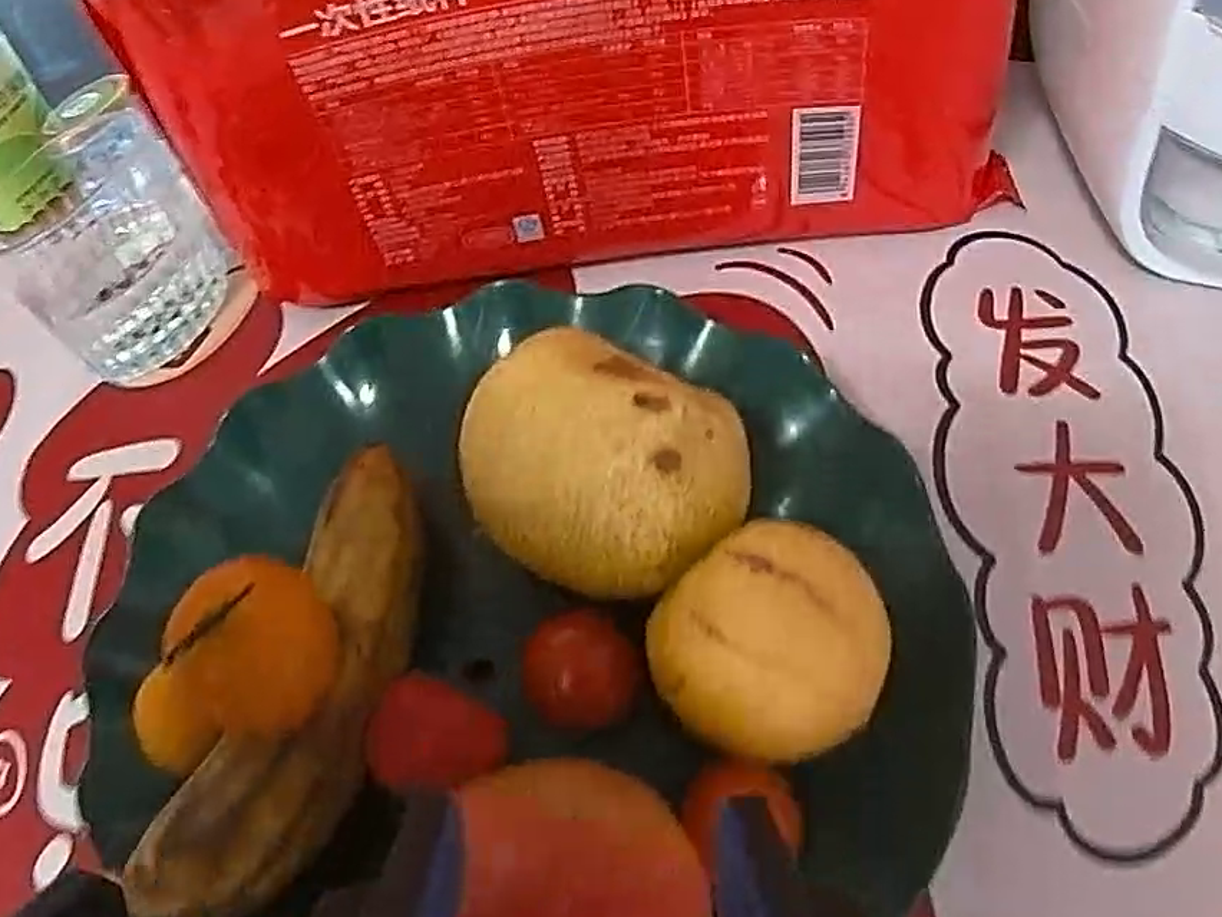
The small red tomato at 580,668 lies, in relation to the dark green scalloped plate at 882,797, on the left side of it in the image.
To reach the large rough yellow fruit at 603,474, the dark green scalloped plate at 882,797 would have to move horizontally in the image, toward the left.
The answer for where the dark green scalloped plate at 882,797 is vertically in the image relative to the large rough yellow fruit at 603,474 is down.
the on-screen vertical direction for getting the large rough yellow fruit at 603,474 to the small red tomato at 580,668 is down
